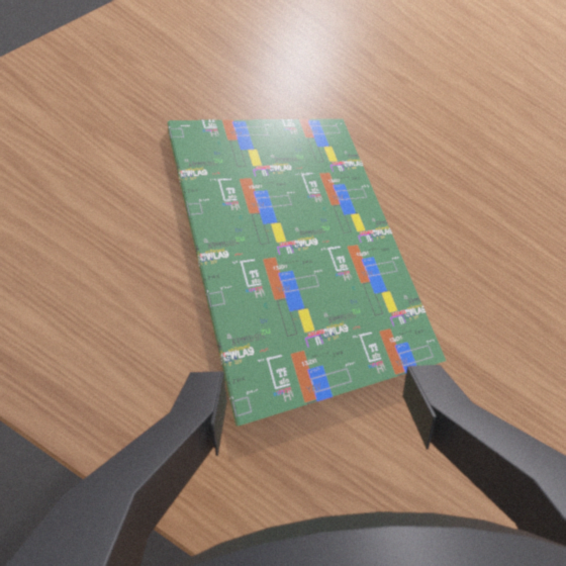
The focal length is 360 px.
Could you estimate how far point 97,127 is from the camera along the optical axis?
25.5cm

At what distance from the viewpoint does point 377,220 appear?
0.279 metres

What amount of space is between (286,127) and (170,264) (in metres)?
0.149

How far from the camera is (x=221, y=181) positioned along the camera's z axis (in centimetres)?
25.5

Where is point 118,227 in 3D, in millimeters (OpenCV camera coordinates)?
(-105, -35, 231)

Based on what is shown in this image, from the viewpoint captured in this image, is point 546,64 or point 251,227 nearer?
point 251,227

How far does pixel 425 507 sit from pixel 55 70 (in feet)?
1.270

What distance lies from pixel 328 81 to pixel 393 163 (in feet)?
0.337

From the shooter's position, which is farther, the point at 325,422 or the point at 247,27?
the point at 247,27

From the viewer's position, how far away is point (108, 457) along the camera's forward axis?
0.183 metres

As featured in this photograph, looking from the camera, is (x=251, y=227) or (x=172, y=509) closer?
(x=172, y=509)

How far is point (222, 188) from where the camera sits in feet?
0.828

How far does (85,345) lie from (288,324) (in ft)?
0.382

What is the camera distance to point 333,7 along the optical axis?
39.1 centimetres

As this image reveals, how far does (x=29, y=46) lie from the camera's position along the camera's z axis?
266 mm

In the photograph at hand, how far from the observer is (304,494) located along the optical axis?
0.200 metres

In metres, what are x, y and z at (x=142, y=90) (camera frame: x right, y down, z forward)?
(-0.109, -0.149, 0.278)
